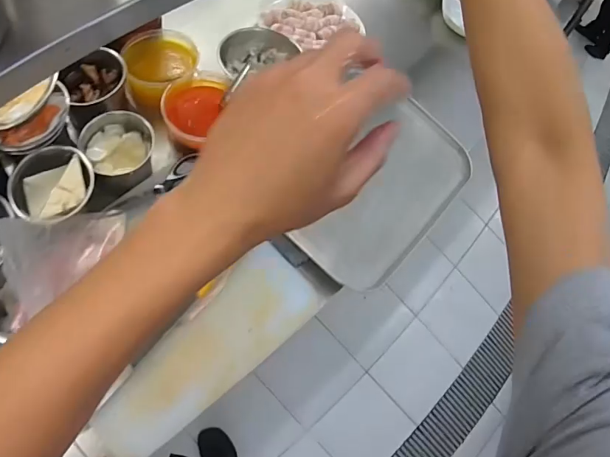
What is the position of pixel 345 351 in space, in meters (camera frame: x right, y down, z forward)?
(0.155, 0.437, 1.586)

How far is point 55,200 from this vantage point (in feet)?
1.932

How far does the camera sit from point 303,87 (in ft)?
0.739

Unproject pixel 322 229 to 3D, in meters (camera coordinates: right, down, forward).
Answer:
(0.028, 0.002, 0.742)

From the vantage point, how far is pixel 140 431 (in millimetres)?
567

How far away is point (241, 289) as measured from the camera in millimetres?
689

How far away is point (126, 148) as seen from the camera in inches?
28.08

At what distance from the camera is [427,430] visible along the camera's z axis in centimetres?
149.4

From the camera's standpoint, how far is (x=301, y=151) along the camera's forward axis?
0.714ft

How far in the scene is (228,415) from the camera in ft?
4.592

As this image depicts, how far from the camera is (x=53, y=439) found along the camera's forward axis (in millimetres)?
213
